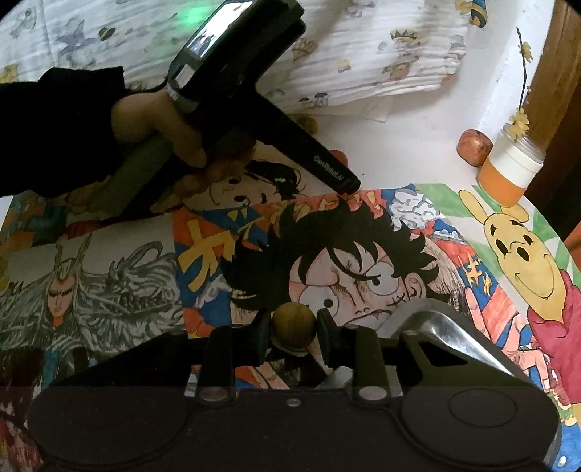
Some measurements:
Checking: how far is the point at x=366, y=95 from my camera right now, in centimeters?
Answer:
28.2 centimeters
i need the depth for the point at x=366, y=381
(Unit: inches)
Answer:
2.5 inches
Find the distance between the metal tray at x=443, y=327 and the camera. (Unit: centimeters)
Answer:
17.5 centimeters
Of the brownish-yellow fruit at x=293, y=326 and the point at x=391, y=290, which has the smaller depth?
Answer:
The brownish-yellow fruit at x=293, y=326
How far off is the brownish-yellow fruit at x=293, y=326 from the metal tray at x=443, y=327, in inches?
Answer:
4.8 inches
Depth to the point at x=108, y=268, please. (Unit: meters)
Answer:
0.176 meters
